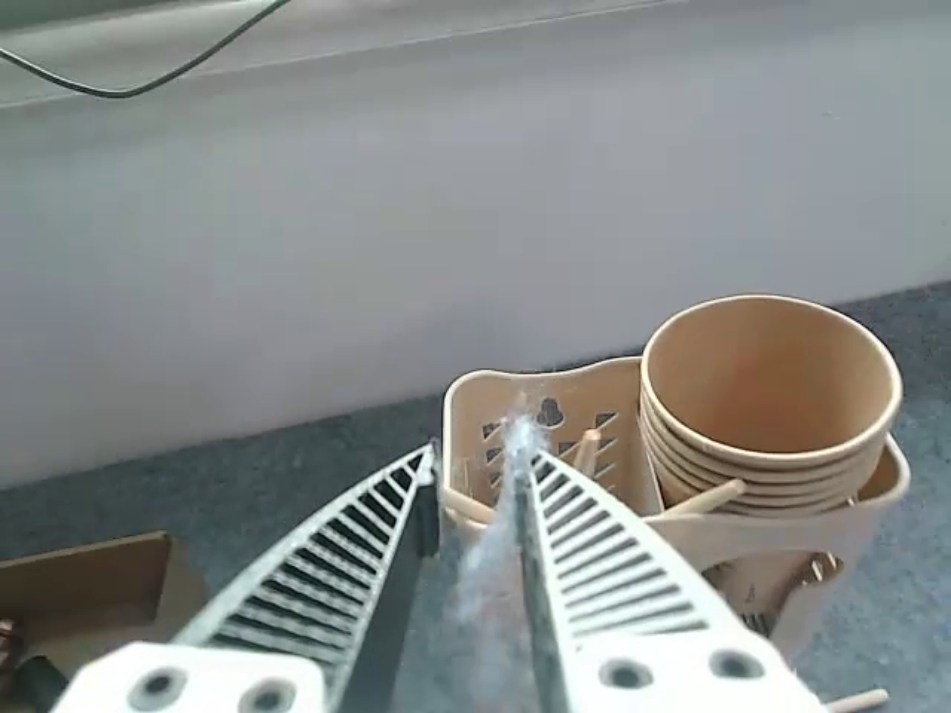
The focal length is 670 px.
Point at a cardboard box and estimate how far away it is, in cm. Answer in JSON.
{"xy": [86, 600], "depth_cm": 37.5}
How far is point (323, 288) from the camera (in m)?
0.422
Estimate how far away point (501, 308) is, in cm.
45.7
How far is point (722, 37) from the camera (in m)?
0.365
